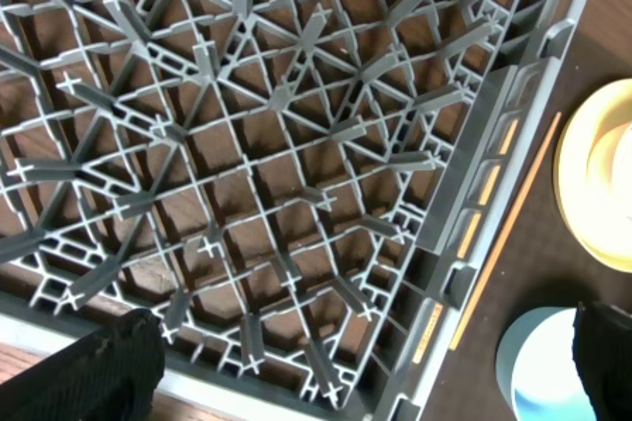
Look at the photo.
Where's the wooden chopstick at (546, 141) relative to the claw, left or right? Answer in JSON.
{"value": "right"}

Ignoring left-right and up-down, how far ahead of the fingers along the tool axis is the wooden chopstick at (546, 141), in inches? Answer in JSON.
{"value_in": 12.9}

